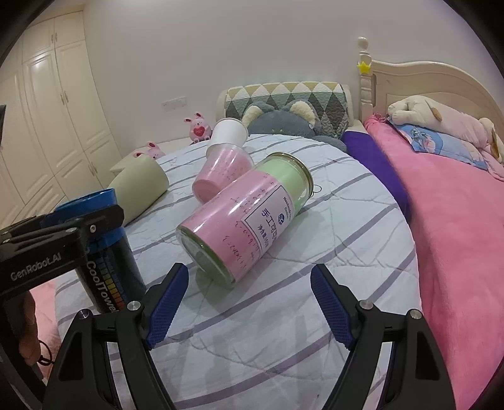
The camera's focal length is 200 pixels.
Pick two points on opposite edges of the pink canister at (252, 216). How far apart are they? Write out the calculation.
Actual size ≈ 5.9 cm
Opposite edges: (226, 187), (274, 241)
Apparent size = √((274 − 226)² + (241 − 187)²) = 72 px
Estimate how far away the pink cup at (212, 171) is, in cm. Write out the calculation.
Actual size ≈ 7.7 cm
Opposite edges: (192, 187), (242, 149)
Apparent size = √((242 − 192)² + (187 − 149)²) = 63 px
Distance from the camera = focal length × actual size ÷ apparent size = 200 × 7.7 ÷ 63 = 24.4 cm
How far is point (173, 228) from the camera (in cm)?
23.1
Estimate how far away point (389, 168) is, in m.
0.499
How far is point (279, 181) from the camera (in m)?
0.163
